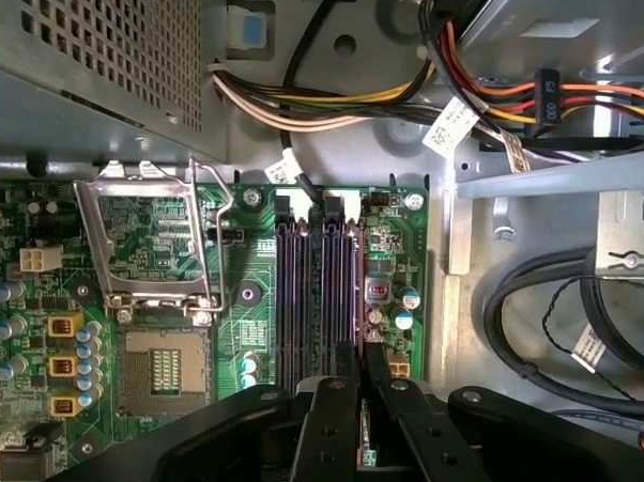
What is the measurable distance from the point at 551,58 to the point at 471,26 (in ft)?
0.128

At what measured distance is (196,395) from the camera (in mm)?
194

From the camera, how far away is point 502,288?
0.199 metres

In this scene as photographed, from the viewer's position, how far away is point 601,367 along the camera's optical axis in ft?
0.665

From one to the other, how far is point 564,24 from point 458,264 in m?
0.105

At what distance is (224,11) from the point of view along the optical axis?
0.613 ft

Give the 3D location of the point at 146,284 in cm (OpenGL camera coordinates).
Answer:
(-7.6, -1.9, -18.4)

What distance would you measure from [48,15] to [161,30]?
53mm

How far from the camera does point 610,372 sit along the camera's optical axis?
20.3 cm

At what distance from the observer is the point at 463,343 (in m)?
0.208

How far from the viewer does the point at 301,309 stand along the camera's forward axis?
0.612ft

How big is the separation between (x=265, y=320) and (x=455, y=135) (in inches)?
4.45

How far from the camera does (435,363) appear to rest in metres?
0.205

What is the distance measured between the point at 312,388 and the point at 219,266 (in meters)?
0.079

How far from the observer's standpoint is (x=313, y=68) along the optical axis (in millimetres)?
192

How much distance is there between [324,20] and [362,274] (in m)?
0.116

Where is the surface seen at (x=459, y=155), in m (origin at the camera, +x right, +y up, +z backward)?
(0.063, 0.039, -0.191)

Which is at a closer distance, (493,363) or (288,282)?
(288,282)

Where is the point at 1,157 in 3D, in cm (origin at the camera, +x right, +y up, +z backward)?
(-14.3, 3.7, -18.9)
